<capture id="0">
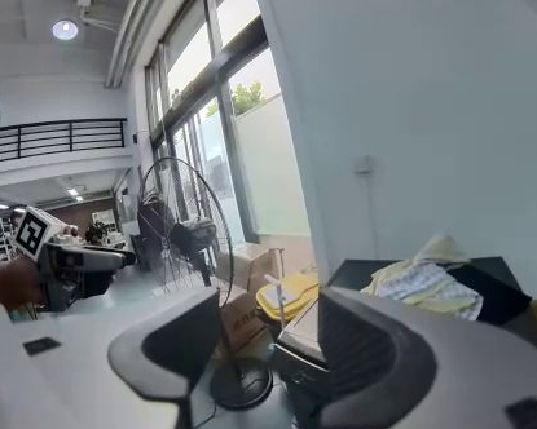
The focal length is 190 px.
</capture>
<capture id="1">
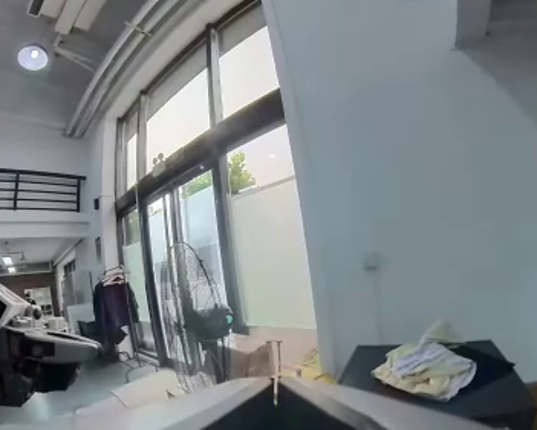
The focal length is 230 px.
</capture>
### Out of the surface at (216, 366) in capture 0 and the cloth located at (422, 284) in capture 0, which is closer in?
the cloth located at (422, 284) in capture 0

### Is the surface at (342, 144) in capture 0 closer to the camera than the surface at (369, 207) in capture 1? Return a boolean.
true

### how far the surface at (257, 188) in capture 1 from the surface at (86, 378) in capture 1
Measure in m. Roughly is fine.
about 3.4 metres

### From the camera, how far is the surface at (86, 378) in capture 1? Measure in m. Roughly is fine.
about 2.2 metres

